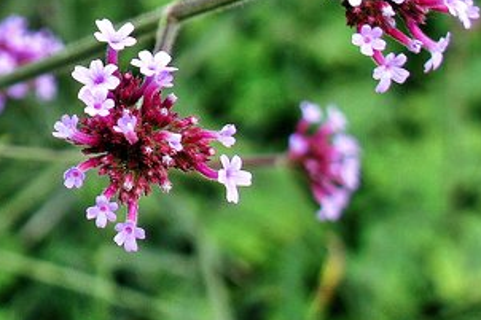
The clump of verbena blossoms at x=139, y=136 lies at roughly 23.9 centimeters from the camera.
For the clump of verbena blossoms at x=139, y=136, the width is 2.8 centimeters.
